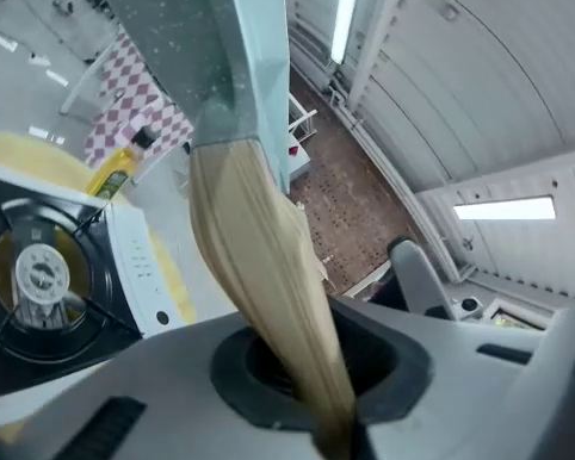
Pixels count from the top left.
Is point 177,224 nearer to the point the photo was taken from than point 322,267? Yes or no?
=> yes
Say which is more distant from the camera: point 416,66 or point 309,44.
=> point 309,44
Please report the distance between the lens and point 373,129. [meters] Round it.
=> 2.6 m
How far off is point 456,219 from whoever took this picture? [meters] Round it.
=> 2.1 m
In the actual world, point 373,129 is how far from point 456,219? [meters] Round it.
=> 2.1 m
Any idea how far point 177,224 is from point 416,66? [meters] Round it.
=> 2.9 m
